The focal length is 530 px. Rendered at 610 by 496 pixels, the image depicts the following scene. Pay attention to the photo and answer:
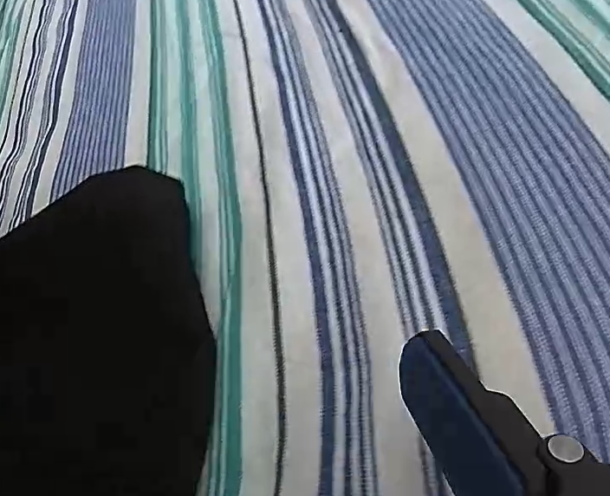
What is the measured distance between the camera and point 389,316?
170 mm

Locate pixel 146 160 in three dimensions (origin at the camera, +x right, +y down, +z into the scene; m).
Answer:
(-0.079, -0.044, 0.258)

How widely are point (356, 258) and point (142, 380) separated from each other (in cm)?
8.4

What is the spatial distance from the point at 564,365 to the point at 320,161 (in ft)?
0.411

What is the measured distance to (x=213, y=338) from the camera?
0.601 feet

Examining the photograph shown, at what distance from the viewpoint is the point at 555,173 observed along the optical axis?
0.174m

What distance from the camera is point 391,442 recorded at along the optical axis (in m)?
0.145

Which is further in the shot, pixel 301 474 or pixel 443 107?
pixel 443 107

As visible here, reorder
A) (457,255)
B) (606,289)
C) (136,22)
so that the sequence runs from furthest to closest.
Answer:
(136,22) → (457,255) → (606,289)

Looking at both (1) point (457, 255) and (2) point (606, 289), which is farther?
(1) point (457, 255)

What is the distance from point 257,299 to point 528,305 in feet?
0.305

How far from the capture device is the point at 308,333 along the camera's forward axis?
0.176 meters

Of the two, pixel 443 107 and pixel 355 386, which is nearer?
pixel 355 386

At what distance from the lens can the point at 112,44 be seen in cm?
33.9

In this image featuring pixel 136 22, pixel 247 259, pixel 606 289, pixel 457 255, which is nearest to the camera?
pixel 606 289

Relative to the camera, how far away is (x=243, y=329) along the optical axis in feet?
0.606

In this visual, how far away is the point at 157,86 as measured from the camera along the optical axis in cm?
28.8

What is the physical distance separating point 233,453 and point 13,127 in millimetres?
309

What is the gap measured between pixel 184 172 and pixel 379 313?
0.121 meters

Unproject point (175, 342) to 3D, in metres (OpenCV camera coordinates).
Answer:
(-0.044, 0.033, 0.180)

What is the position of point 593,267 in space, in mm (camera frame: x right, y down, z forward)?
(91, 8, 150)

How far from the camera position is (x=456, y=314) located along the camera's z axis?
161 mm

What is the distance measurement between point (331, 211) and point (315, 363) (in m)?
0.060
